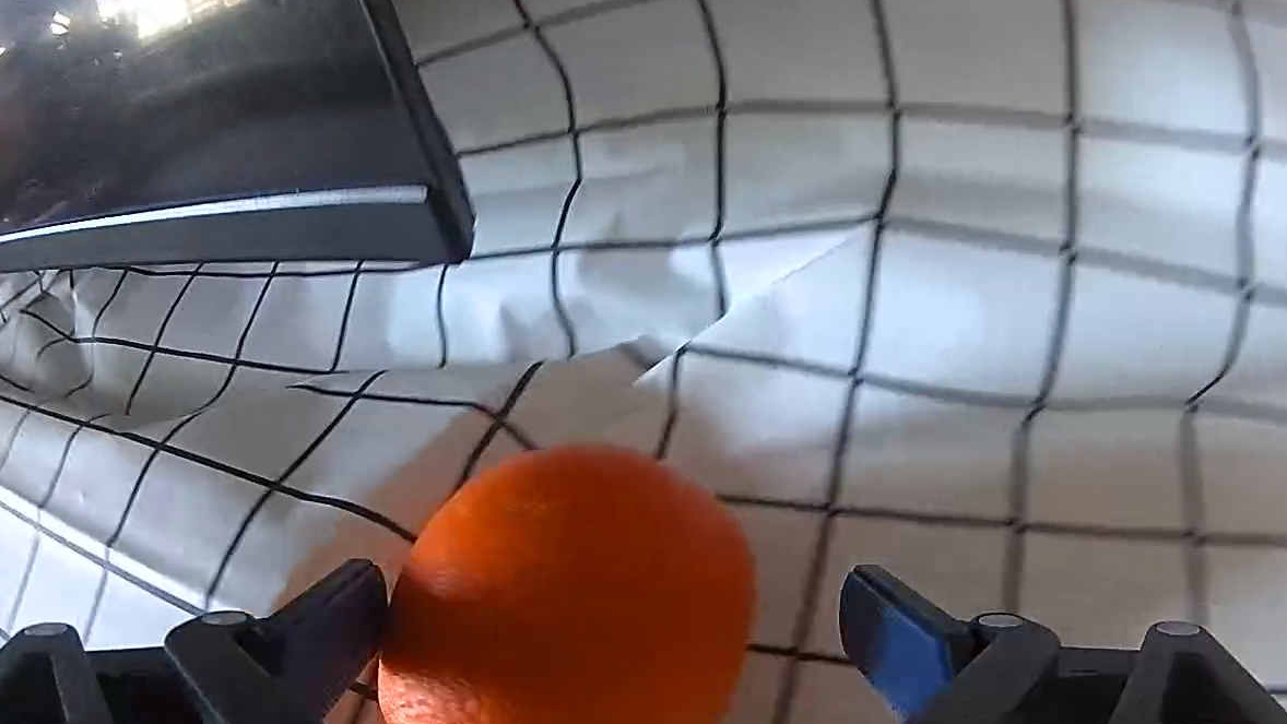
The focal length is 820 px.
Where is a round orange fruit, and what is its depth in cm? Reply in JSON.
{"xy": [571, 617], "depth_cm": 11.1}
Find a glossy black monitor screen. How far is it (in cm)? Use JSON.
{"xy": [58, 7], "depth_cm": 15.0}
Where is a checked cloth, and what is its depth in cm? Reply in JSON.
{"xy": [1095, 192], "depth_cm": 17.0}
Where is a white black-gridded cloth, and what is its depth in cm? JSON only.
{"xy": [1039, 137], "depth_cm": 17.3}
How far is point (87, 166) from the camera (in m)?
0.191
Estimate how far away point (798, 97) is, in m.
0.203
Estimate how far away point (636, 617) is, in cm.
11.1
